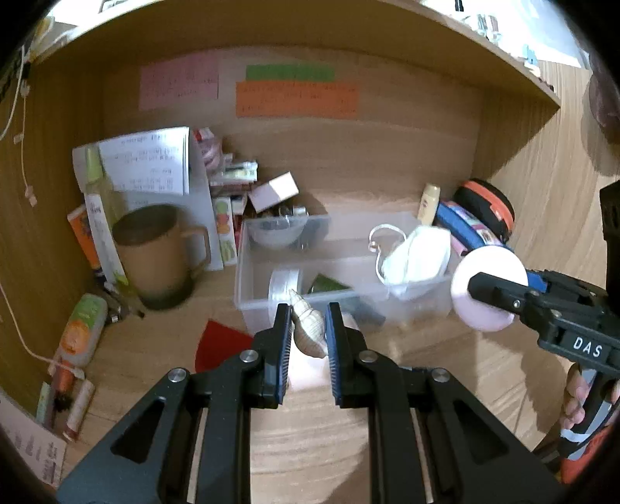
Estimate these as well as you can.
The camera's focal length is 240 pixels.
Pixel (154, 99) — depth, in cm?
27.9 centimetres.

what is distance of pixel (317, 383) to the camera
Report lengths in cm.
17.8 centimetres.

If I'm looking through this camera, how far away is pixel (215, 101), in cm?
31.4 centimetres.

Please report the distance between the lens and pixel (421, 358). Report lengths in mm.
227 millimetres.

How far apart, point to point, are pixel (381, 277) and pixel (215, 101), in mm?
390 millimetres.

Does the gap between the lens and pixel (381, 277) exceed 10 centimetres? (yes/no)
Yes.

